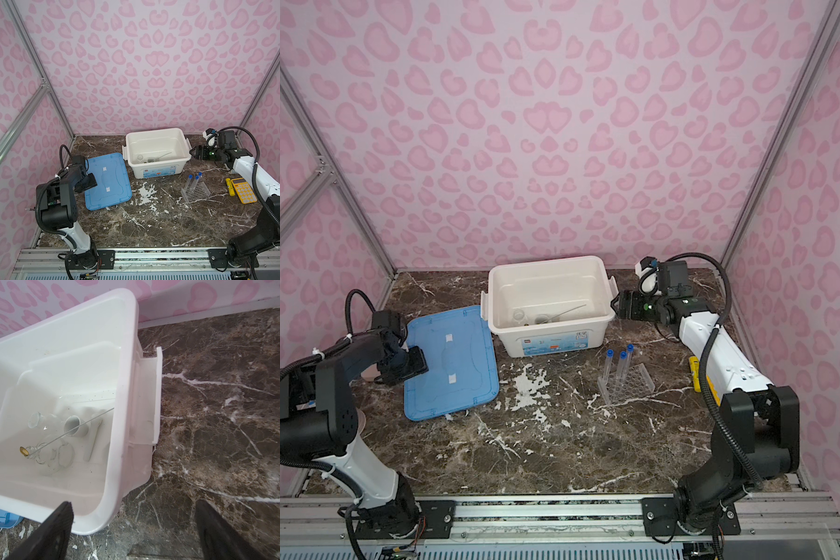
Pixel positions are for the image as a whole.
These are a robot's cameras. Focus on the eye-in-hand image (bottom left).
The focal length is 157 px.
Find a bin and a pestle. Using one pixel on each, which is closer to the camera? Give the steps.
Bin: pixel (121, 401), depth ≈ 13.9 cm
Pestle: pixel (92, 440), depth ≈ 34.2 cm
Compare the depths: 13.9 < 34.2
Closer to the camera: bin
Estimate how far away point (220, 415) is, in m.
0.262
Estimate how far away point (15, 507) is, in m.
0.154
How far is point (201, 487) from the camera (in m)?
0.246
